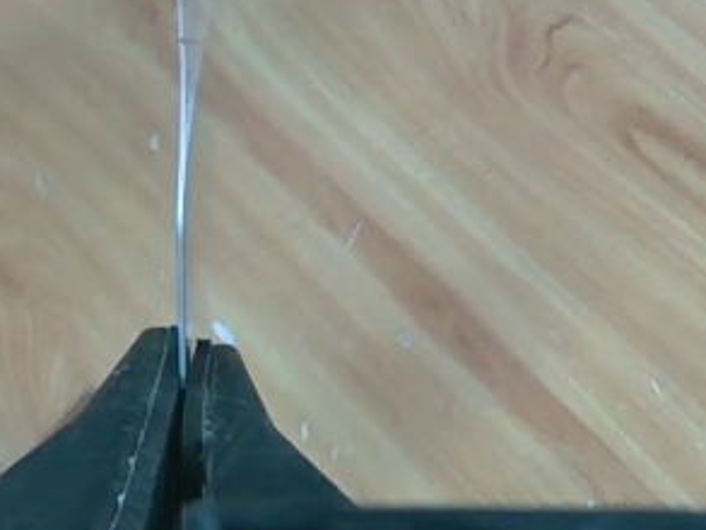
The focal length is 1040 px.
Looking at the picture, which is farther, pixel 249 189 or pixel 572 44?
pixel 572 44

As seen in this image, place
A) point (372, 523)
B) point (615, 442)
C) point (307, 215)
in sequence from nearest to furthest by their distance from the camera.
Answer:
1. point (372, 523)
2. point (615, 442)
3. point (307, 215)

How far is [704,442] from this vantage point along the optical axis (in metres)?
0.311

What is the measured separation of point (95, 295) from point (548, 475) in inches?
5.67

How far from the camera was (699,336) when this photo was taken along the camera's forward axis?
0.324 metres

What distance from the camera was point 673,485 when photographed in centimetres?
30.5

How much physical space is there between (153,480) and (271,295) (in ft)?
0.738

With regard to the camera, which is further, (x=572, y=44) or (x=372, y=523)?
(x=572, y=44)

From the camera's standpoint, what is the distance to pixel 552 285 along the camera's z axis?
12.84 inches

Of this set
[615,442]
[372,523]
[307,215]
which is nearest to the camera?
[372,523]

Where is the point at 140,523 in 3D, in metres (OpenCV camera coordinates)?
(-0.018, 0.021, 0.084)

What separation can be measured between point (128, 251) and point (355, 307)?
73 mm

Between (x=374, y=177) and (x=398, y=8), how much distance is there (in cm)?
6.7

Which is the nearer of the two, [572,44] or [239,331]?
[239,331]

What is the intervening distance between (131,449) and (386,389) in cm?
21.7

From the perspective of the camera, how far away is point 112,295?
31.5cm

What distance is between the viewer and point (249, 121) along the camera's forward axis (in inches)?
13.44

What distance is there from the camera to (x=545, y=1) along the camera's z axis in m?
0.367

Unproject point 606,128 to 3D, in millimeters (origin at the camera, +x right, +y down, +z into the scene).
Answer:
(81, -45, 348)

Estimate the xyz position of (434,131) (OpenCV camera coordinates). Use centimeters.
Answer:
(2.6, -4.4, 34.5)

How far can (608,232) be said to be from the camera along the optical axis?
1.098ft

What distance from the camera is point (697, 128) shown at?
351mm

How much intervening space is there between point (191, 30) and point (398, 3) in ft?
0.239
